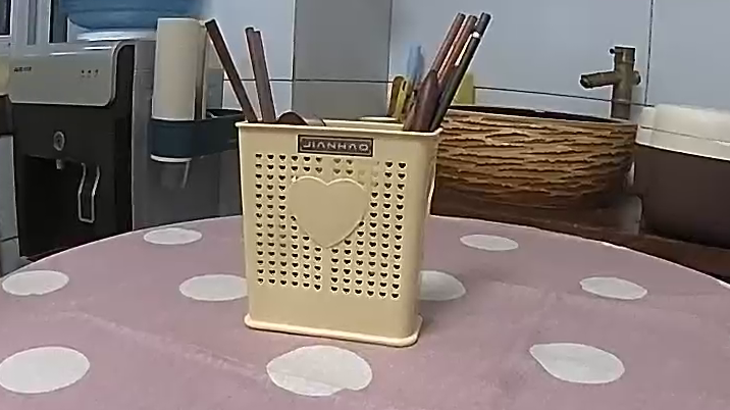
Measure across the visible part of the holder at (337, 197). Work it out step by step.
Real size ≈ 13.1 cm
Edge pixels: (242, 219), (423, 237)
Apparent size = sqrt((423 - 242)^2 + (237 - 219)^2) = 182 px
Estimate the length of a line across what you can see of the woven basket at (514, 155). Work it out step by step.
Real size ≈ 14.5 cm
Edge pixels: (530, 206), (540, 112)
Apparent size = sqrt((540 - 530)^2 + (206 - 112)^2) = 95 px
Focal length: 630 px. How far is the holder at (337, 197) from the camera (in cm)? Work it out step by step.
Distance = focal length * real size / apparent size = 630 * 13.1 / 182 = 45.3 cm
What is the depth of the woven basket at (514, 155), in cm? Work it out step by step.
Distance = focal length * real size / apparent size = 630 * 14.5 / 95 = 96.2 cm
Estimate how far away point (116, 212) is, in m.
0.960
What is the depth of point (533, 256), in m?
0.702
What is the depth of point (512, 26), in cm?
127.6
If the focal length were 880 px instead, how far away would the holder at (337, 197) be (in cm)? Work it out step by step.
Distance = focal length * real size / apparent size = 880 * 13.1 / 182 = 63.3 cm
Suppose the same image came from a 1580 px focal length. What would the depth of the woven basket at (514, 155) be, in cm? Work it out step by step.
Distance = focal length * real size / apparent size = 1580 * 14.5 / 95 = 241.2 cm
